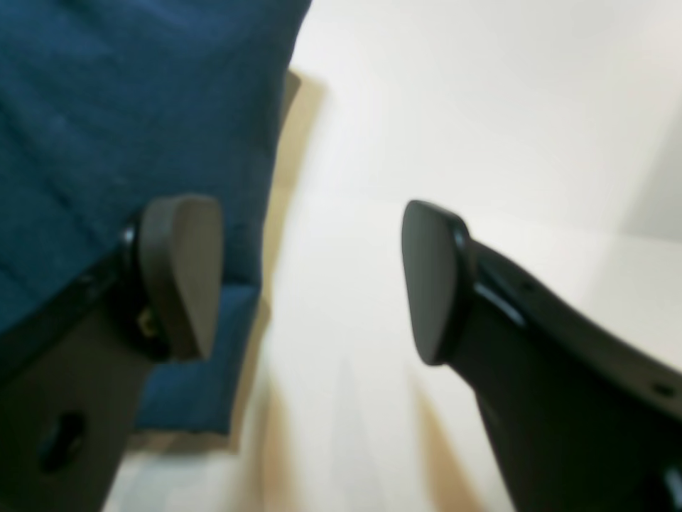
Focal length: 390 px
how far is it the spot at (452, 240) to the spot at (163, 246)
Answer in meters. Roughly 0.058 m
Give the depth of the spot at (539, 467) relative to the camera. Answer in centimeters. Roughly 6.8 cm
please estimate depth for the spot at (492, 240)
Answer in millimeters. Roughly 198 mm
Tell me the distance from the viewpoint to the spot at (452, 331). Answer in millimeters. Roughly 86 mm
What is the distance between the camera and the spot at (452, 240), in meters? Roughly 0.082 m
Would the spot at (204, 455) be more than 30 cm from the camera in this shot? No
